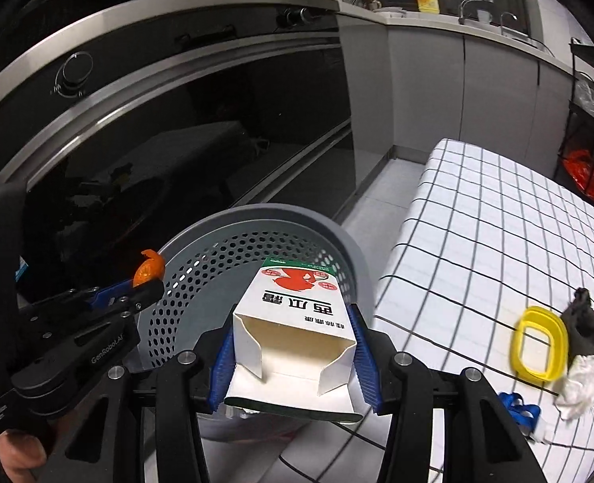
the spot at (177,215) camera depth ... 36.7 cm
camera-nearest of the spot at (182,196) and the spot at (455,314) ... The spot at (455,314)
direct distance the spot at (177,215)–the spot at (182,196) ... 3.3 cm
front-most of the spot at (355,345), the spot at (504,263) ... The spot at (355,345)
camera depth of the spot at (153,262) ... 17.8 cm
the spot at (92,188) camera range ... 23.7 cm
